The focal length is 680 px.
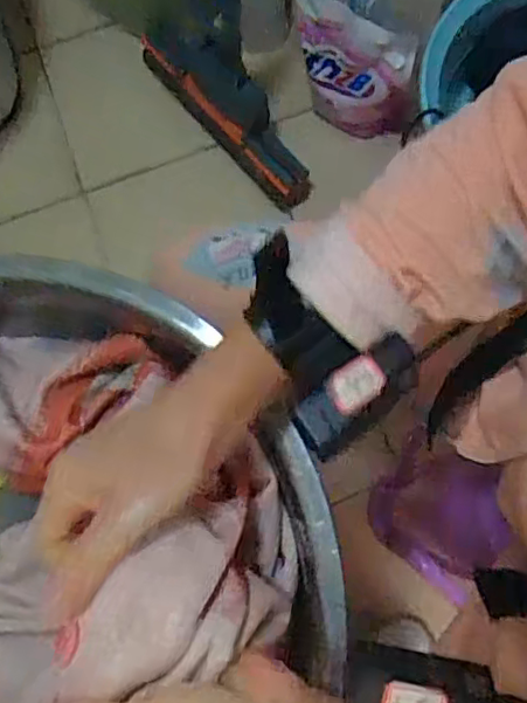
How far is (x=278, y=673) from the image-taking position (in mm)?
366

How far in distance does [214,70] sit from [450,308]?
89.7cm

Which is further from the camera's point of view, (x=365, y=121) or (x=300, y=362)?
(x=365, y=121)

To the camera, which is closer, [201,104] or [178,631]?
[178,631]

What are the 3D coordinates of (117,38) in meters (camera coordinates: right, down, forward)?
(-0.251, -0.537, 1.123)

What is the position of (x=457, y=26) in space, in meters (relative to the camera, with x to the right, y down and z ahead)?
(0.234, -0.393, 0.756)

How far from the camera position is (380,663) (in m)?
0.338

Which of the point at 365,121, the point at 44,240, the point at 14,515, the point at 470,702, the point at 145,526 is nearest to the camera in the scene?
the point at 470,702

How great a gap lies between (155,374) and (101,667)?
0.628ft

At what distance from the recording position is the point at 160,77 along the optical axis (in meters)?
1.133

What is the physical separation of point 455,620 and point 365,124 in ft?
2.681

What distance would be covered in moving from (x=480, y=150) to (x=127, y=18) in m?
0.961

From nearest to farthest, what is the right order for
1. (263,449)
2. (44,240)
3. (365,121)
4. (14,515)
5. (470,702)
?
1. (470,702)
2. (263,449)
3. (14,515)
4. (365,121)
5. (44,240)

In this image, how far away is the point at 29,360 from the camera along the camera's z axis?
553 millimetres

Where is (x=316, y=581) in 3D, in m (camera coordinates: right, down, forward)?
(0.034, 0.137, 0.434)

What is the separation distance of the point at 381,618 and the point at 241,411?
27.4 centimetres

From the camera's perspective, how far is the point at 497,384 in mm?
454

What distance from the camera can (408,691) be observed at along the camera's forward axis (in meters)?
0.321

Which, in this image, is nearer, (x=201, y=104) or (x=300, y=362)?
(x=300, y=362)

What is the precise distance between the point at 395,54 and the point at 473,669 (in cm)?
81.2

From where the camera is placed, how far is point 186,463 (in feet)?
1.173

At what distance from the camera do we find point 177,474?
357 mm

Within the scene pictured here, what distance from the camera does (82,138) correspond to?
1.217 metres
